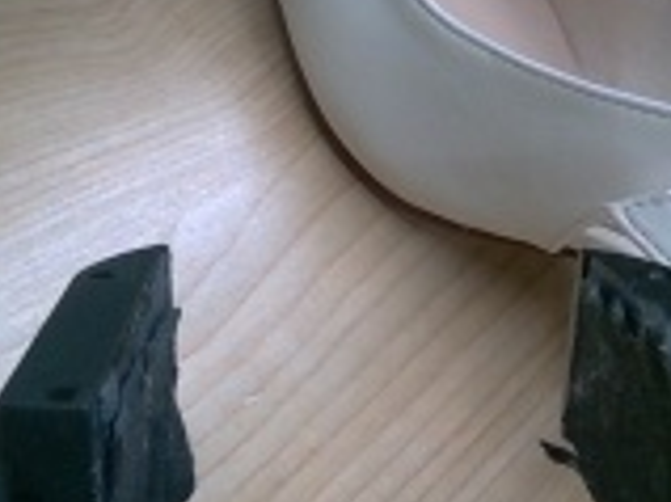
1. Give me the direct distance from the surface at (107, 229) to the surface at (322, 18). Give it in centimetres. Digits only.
6.1
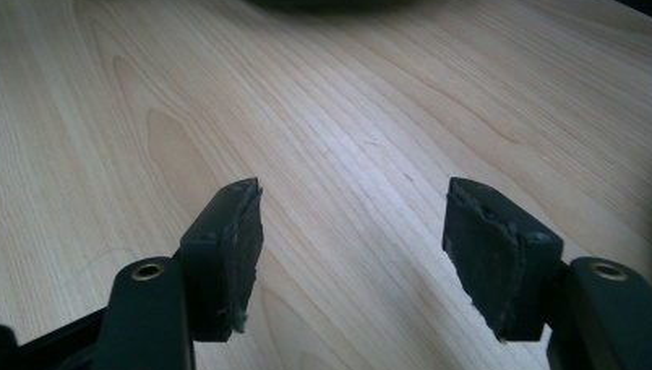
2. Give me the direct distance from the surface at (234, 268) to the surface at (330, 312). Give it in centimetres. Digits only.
8.8
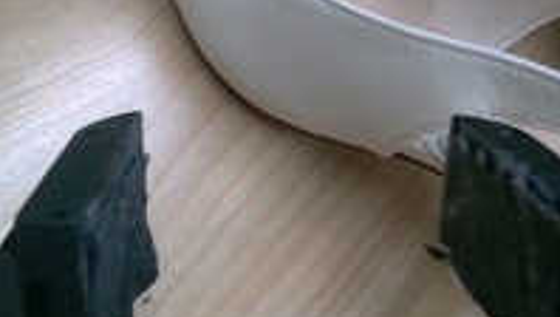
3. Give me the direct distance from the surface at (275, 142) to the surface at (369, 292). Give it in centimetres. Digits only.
4.8
